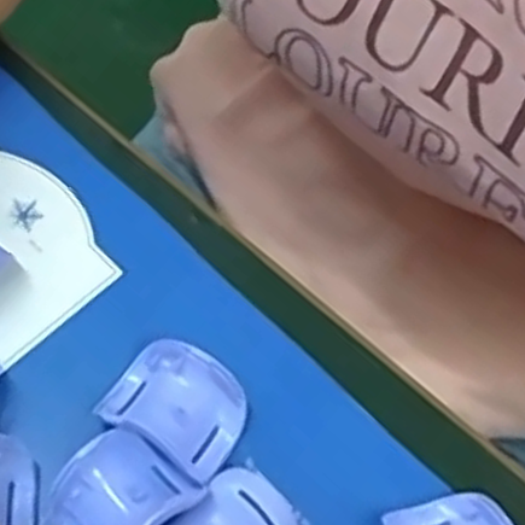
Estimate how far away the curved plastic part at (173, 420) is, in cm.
26.6
